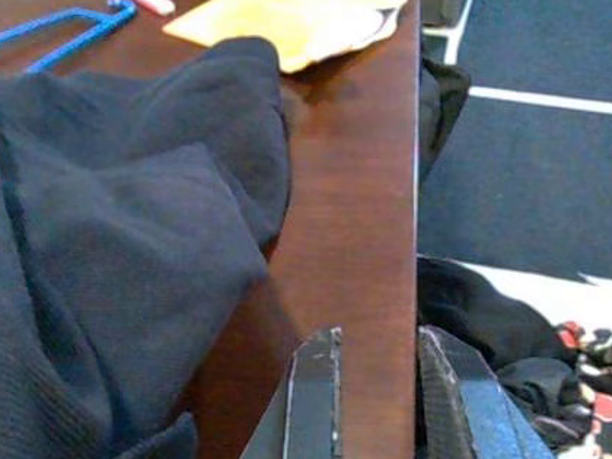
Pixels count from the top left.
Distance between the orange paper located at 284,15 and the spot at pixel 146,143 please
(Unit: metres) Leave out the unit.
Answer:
0.194
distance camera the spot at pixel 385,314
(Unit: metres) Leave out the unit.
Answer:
0.243
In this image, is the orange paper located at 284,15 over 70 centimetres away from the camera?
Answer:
No.
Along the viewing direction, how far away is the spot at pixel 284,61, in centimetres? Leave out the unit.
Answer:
37.6
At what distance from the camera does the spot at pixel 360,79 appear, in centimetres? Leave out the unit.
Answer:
36.8
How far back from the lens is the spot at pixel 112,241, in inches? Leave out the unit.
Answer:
6.9
